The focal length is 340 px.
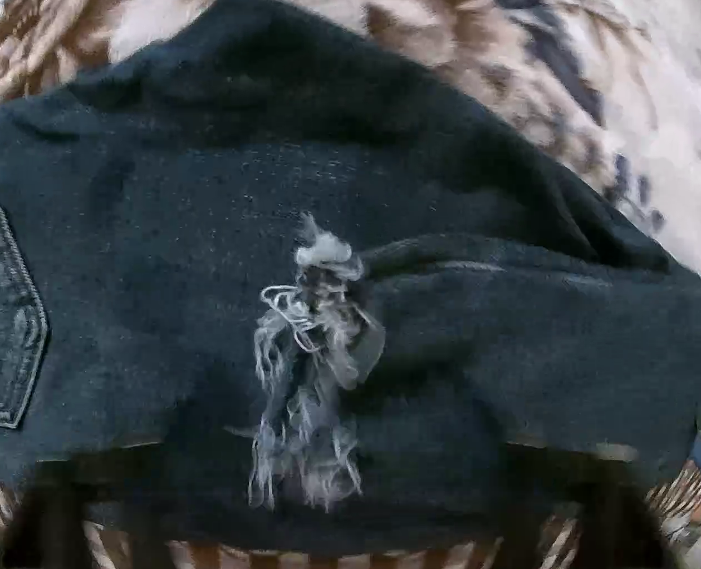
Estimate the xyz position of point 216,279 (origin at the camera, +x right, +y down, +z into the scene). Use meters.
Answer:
(-0.048, -0.002, 0.116)

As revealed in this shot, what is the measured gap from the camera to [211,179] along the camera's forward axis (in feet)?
0.381

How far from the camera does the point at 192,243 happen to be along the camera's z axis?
0.377ft

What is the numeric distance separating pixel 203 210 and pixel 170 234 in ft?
0.052

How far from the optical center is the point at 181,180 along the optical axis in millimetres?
115

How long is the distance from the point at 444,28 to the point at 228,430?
20.4cm

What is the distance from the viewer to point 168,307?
0.377 ft

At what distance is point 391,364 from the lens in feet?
0.370

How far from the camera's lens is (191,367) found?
0.371 ft

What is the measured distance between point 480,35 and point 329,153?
0.108 meters

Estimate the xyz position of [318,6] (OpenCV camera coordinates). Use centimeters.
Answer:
(-1.3, -13.0, 12.1)

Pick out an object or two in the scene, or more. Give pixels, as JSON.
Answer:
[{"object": "frayed rip", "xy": [313, 345]}]

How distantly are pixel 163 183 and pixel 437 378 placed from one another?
0.128m

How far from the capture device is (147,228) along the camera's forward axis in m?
0.114

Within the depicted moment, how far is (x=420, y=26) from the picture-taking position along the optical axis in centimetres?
12.9
